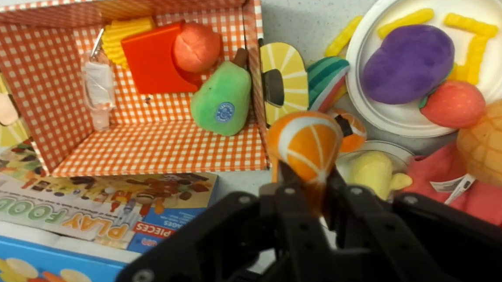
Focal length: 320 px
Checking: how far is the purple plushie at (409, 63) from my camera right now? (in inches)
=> Approximately 11.9 in.
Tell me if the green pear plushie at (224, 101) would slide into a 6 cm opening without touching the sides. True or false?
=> False
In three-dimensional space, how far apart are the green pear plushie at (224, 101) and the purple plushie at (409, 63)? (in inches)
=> Estimated: 7.2 in.
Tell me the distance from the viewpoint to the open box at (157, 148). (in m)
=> The depth is 0.376 m.
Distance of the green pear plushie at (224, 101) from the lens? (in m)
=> The camera is 0.338 m from the green pear plushie at (224, 101).
